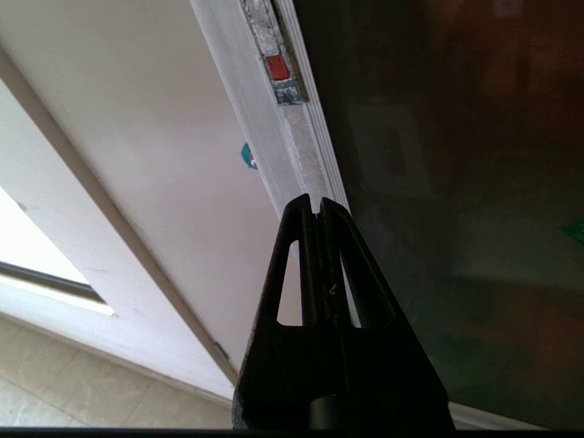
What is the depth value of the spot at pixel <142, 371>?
180 cm.
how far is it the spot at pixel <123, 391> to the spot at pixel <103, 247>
108 cm.
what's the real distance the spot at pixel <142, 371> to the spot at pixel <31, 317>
84 cm.
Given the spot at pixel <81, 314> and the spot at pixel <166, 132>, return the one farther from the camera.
The spot at pixel <81, 314>.
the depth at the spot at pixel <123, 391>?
178 cm.
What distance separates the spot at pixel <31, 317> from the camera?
213 cm.
